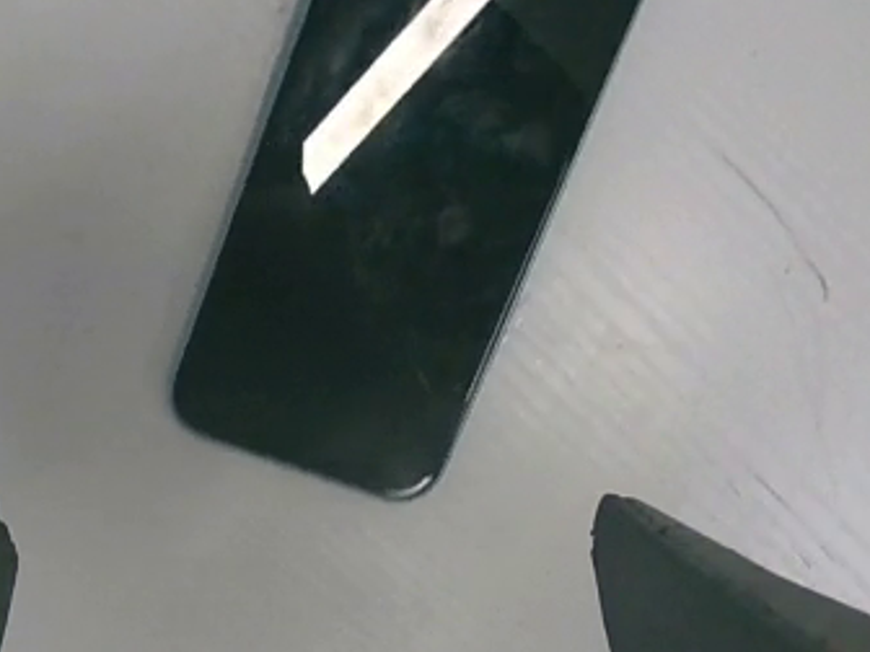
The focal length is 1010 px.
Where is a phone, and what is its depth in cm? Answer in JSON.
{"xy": [472, 3], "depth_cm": 22.7}
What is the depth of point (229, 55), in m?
0.232
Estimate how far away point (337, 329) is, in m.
0.241
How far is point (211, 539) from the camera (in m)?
0.257
